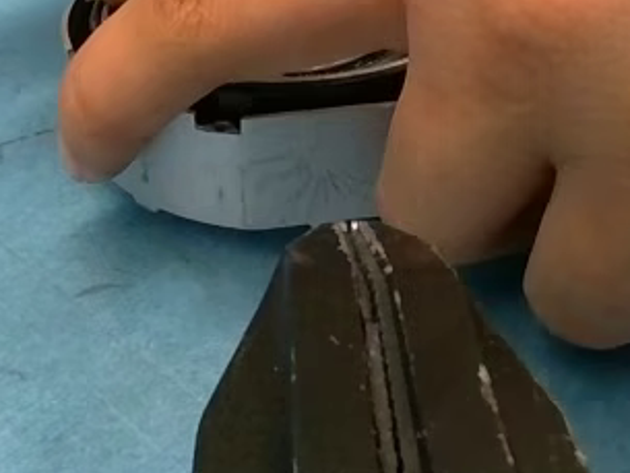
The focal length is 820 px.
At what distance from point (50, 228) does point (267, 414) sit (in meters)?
0.107

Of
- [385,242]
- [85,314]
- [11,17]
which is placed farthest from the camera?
[11,17]

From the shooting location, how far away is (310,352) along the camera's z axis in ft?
0.232

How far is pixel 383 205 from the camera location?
125mm

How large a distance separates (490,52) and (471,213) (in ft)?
0.092

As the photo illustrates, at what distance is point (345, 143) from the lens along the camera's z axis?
139 millimetres

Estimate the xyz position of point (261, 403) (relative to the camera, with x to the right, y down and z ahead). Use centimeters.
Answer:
(-0.5, 1.4, 7.0)

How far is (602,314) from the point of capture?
0.111 meters

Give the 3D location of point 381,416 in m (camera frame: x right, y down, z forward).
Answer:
(0.005, 0.014, 0.066)

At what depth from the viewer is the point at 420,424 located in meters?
0.065

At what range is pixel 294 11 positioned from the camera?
4.34 inches

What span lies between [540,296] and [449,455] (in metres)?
0.058

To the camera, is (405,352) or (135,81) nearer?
(405,352)

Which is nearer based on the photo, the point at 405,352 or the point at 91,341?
the point at 405,352

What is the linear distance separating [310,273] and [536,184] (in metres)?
0.041

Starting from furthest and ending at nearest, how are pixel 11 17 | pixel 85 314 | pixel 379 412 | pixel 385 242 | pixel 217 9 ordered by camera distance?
1. pixel 11 17
2. pixel 85 314
3. pixel 217 9
4. pixel 385 242
5. pixel 379 412

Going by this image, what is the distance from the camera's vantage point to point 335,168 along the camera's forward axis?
0.142 metres

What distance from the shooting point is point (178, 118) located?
138 mm

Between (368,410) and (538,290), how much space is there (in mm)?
58

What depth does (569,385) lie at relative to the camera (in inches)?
5.06

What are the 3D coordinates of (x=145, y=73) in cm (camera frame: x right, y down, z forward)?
(-2.6, -2.5, 12.4)

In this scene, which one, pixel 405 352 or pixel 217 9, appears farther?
pixel 217 9

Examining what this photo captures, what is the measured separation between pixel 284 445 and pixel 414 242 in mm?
32
